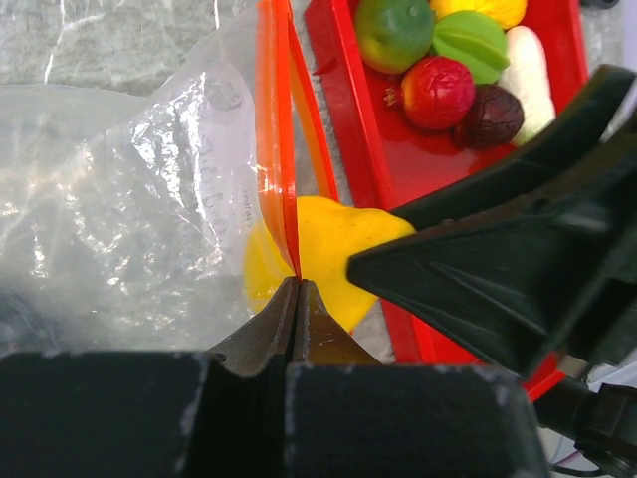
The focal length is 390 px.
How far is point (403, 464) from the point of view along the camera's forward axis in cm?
2.8

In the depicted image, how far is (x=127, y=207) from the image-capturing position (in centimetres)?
29.6

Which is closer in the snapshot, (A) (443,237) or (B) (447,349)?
(A) (443,237)

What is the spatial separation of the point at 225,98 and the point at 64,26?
4.67 inches

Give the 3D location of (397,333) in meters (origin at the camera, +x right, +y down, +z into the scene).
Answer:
(0.079, 0.090, 0.383)

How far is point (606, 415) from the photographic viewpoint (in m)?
0.40

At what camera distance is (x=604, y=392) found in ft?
1.38

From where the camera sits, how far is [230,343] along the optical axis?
86 millimetres

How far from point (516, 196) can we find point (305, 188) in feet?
0.71

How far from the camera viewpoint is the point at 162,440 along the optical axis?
0.097ft

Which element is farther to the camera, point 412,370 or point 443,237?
point 443,237

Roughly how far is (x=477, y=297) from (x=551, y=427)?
0.44 m

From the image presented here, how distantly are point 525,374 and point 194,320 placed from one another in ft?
0.83

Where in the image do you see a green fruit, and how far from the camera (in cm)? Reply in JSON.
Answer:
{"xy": [393, 32], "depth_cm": 32.6}

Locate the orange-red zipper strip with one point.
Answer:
(274, 149)

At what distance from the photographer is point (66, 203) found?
278 millimetres

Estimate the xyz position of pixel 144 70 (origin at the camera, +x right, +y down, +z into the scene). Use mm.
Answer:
(-132, -132, 296)

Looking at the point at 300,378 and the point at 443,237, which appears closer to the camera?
the point at 300,378

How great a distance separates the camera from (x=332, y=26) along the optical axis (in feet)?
0.94
